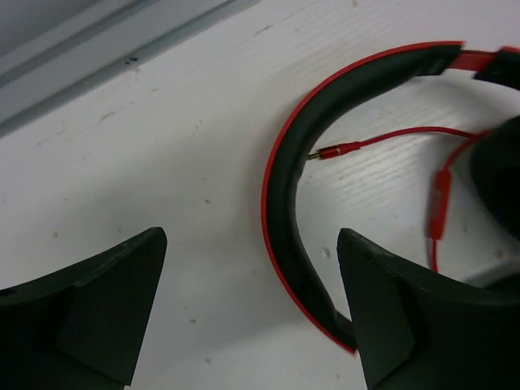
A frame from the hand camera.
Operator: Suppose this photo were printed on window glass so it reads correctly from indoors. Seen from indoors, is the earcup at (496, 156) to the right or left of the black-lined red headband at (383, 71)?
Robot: Right
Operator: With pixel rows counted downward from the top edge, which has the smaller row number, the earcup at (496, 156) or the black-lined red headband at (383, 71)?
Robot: The black-lined red headband
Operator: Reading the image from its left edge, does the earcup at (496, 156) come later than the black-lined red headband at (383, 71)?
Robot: Yes
